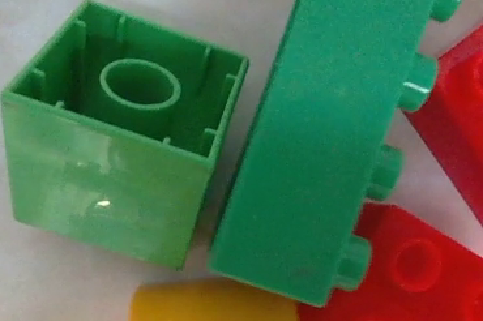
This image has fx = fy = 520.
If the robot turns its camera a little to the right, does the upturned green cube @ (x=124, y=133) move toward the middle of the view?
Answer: no
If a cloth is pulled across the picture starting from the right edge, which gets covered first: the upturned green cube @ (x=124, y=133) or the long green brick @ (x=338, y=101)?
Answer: the long green brick
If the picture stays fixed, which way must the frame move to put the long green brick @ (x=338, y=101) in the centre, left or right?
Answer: right
